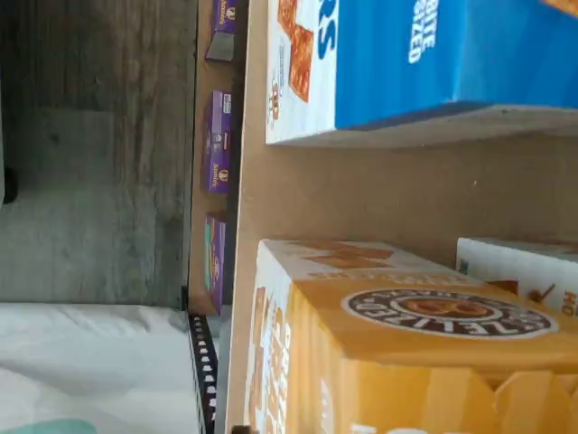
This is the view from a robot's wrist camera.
- nearer of the blue box at pixel (433,54) and the wooden board at pixel (361,190): The blue box.
- camera proximity the surface at (174,255) vs the surface at (239,268): The surface at (239,268).
- camera proximity the surface at (462,183) vs the surface at (149,228): The surface at (462,183).
- the surface at (207,34) depth (from camera): 88.5 centimeters.
- the surface at (346,31) depth: 16.8 centimeters.
- estimated 3D distance, the wooden board at pixel (361,190) to the blue box at pixel (433,54): 21.0 centimeters.
